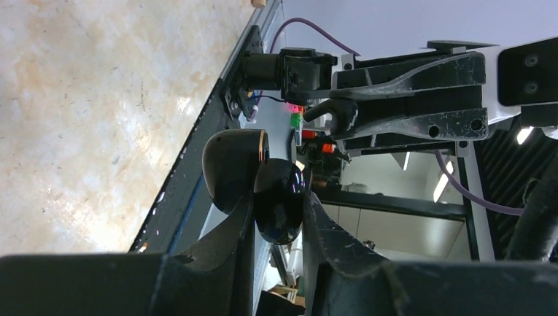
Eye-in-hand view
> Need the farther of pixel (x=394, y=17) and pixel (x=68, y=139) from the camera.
My answer is pixel (x=394, y=17).
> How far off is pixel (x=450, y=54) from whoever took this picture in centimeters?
It's about 22.0 cm away.
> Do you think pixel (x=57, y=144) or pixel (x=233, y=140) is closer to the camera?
I'd say pixel (x=233, y=140).
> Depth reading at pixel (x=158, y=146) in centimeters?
It's roughly 33.9 cm from the lens.
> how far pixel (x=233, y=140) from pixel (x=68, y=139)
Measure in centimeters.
roughly 16.0 cm
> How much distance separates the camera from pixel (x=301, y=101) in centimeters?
It's about 50.8 cm away.
